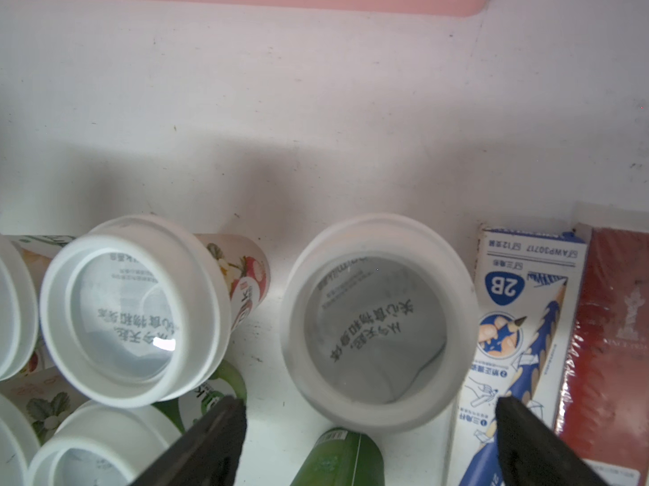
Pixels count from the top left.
Question: Holding the yogurt cup located at (106, 445) still, which way must the gripper be shifted, right or left as the camera sees it, to end up at the yogurt cup located at (106, 445)?
Answer: left

Question: Suppose a robot must pull the Chobani cup located at (150, 291), not push it, so it lines up with the image centre. Which side of the Chobani cup located at (150, 291) should the gripper hold, right or left?
Answer: right

